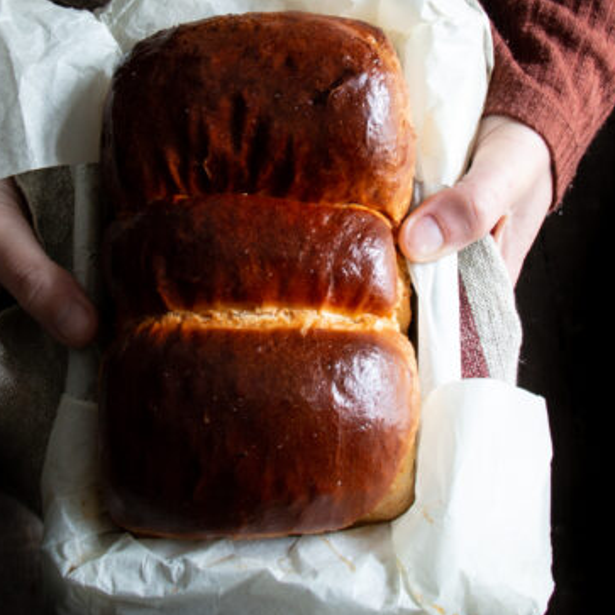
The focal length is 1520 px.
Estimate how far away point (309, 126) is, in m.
0.61
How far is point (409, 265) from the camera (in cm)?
64.4
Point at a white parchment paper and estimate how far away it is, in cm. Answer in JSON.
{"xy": [463, 432], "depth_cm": 61.6}
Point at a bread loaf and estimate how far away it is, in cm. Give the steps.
Location: (258, 278)
Endpoints: (253, 532), (263, 14)
Size in pixels = sqrt((263 - 253)^2 + (532 - 14)^2) = 518 px
Actual size ≈ 20.7 cm
Depth = focal length * actual size / size in pixels = 1520 * 20.7 / 518 = 60.7 cm
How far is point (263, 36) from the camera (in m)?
0.63
